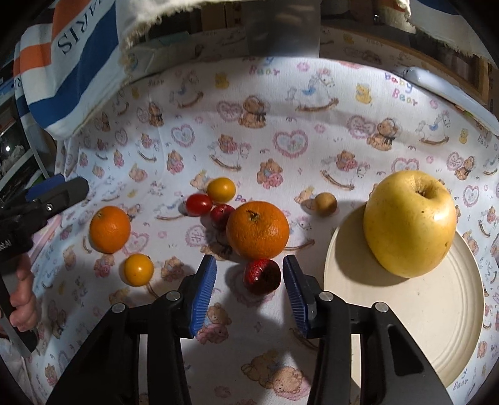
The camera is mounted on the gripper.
(1) Pulling the yellow apple toward the side edge of the photo it's farthest from: left or right?
Solution: Left
(2) If a cover slid in from the right edge of the image, would the yellow apple be hidden after or before the yellow tomato at (220, 189)?
Solution: Before
(3) Suppose the picture is reflected across a vertical line. Would the small brown fruit at (325, 203) then sit to the left or right of the yellow tomato at (220, 189)?
Solution: Left
